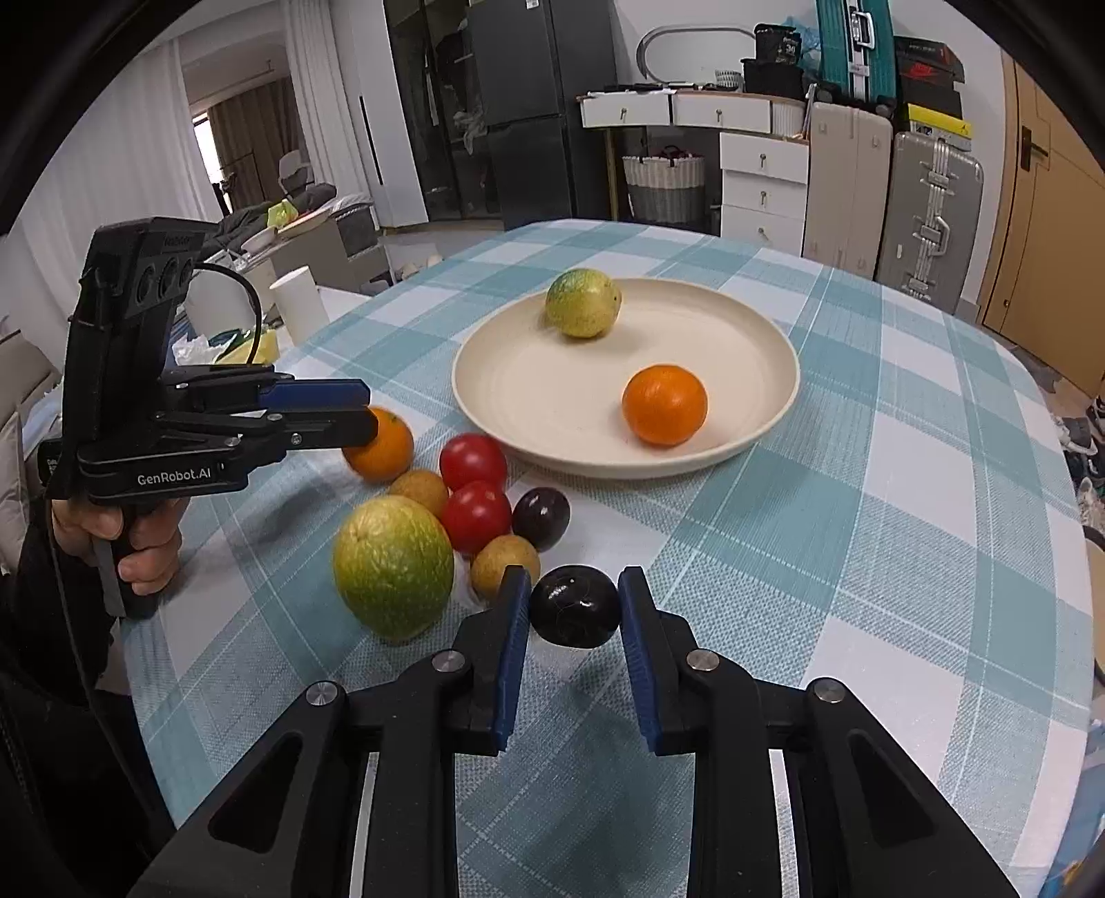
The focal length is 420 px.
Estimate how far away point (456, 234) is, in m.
2.388
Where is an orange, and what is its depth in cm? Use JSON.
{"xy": [665, 397], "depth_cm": 18.9}
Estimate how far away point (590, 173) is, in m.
1.667
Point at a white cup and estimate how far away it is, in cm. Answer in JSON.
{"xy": [293, 291], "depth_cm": 51.4}
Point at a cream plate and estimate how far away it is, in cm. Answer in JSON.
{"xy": [543, 391], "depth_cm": 24.8}
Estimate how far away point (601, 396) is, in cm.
24.0
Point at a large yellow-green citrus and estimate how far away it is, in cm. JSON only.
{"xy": [393, 553], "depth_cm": 13.0}
